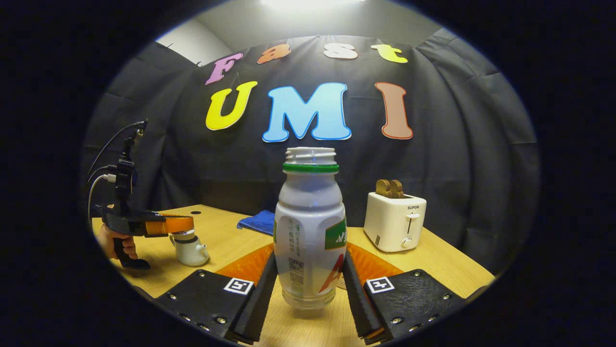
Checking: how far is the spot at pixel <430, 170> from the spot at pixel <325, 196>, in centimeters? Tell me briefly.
Estimated: 62.2 cm.
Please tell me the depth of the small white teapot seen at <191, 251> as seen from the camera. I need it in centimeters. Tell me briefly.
About 19.3 cm from the camera.
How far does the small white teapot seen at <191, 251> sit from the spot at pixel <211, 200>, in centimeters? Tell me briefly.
The distance is about 56.1 cm.
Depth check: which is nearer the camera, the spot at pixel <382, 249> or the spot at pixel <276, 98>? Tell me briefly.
The spot at pixel <382, 249> is the nearer one.
